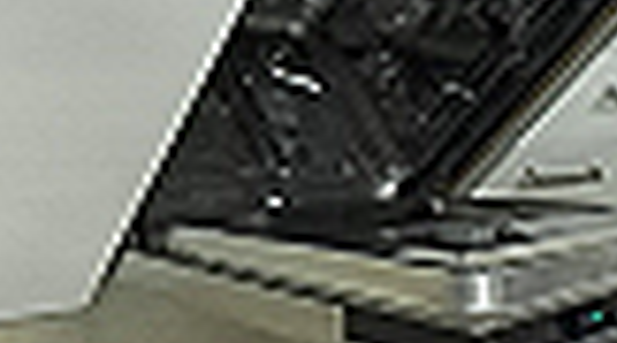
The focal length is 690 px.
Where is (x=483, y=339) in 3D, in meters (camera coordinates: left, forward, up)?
(-0.122, 0.476, -0.117)

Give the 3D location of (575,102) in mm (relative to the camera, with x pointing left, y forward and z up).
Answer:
(-381, 943, 97)

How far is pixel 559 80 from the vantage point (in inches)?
35.98

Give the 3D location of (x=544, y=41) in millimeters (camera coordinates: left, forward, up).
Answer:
(-352, 987, 194)

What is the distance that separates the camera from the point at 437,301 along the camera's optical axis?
0.501 metres

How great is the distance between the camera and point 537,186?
1150mm

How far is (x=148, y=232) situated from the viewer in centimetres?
100.6

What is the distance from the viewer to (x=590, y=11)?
0.930 metres

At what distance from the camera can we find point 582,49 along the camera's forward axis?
0.894m

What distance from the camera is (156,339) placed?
122.3 cm

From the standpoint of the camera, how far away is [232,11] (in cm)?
61.4

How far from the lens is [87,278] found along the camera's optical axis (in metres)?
0.846
